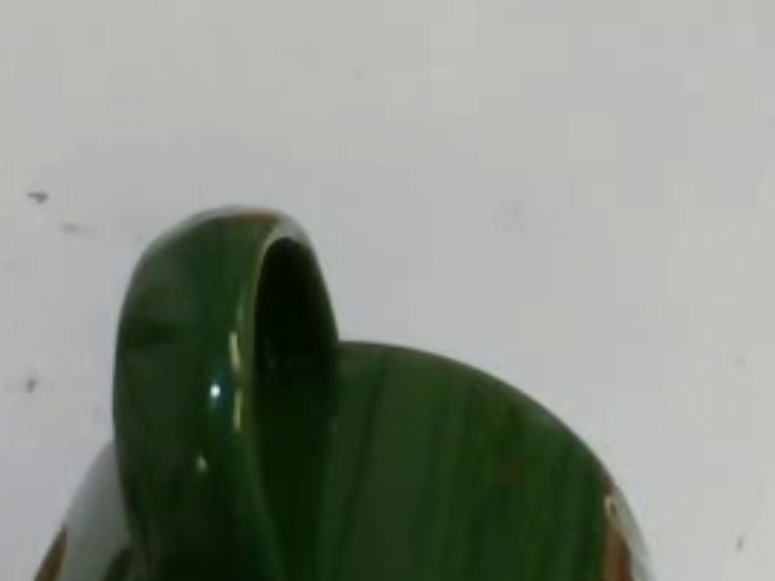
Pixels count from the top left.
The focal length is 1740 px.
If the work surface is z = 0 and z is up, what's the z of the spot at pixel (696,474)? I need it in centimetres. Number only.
0.0

